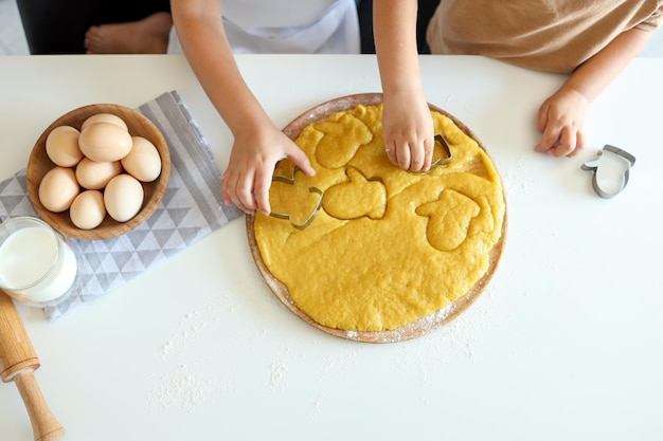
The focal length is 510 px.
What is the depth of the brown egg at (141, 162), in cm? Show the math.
Opposite edges: (122, 158), (158, 176)
True size: about 6.3 cm
Size in pixels = sqrt((158 - 122)^2 + (176 - 158)^2) = 40 px
Distance from the camera = focal length * true size / size in pixels = 510 * 6.3 / 40 = 80.3 cm
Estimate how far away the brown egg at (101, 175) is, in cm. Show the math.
Opposite edges: (75, 171), (122, 171)
True size: about 7.2 cm
Size in pixels = 122 - 75 = 47 px
Distance from the camera = focal length * true size / size in pixels = 510 * 7.2 / 47 = 78.1 cm
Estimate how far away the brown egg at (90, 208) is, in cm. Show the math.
Opposite edges: (87, 190), (87, 230)
True size: about 6.1 cm
Size in pixels = 230 - 190 = 40 px
Distance from the camera = focal length * true size / size in pixels = 510 * 6.1 / 40 = 77.8 cm
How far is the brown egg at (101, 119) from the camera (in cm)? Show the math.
Opposite edges: (80, 127), (128, 127)
True size: about 7.5 cm
Size in pixels = 128 - 80 = 48 px
Distance from the camera = focal length * true size / size in pixels = 510 * 7.5 / 48 = 79.7 cm
